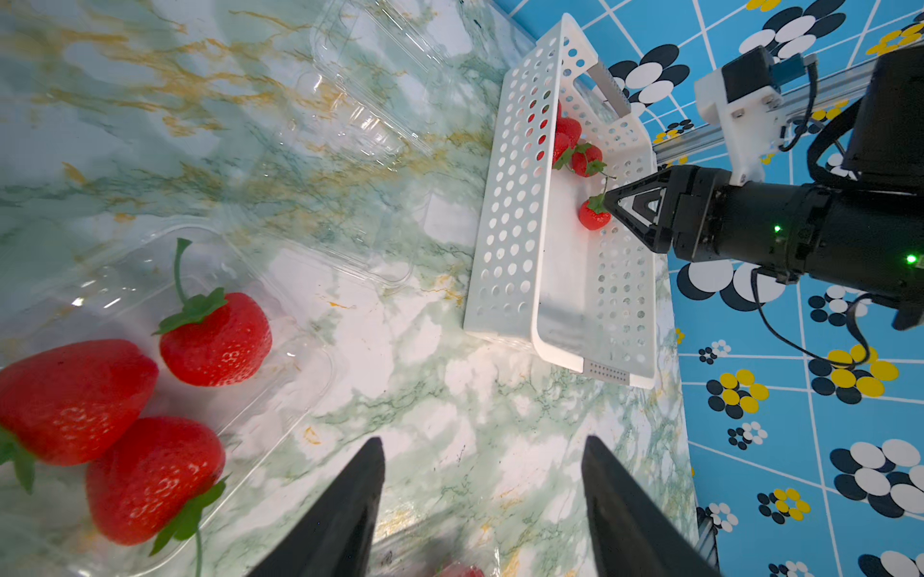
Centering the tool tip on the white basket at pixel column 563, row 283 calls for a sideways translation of 0.103 metres right.
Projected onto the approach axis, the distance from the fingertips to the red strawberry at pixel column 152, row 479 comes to 0.014 metres.
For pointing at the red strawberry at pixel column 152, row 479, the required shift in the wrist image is down.
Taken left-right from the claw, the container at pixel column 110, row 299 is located 0.162 metres left.
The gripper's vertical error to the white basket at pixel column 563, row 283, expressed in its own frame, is 0.097 metres down.
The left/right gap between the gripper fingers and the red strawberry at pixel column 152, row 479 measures 0.124 metres left.
